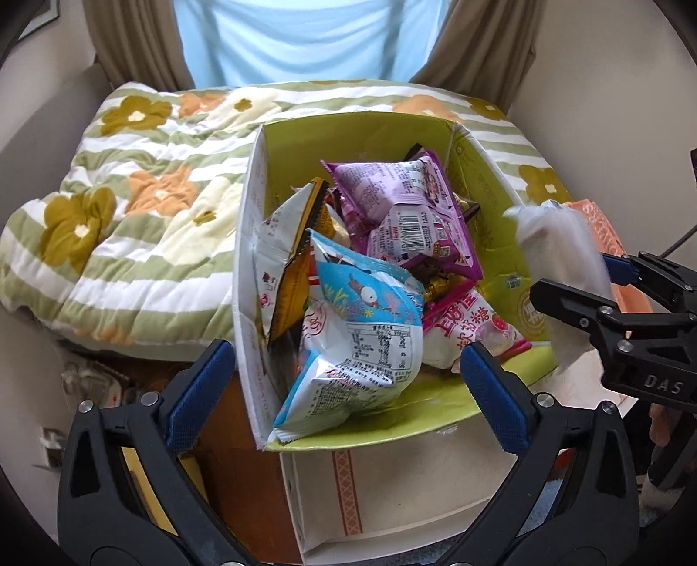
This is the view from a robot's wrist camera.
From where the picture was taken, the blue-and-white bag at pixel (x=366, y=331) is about 145 mm away.
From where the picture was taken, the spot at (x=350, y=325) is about 147 mm away.
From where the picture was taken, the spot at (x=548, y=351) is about 185 mm away.
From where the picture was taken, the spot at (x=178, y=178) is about 659 mm away.
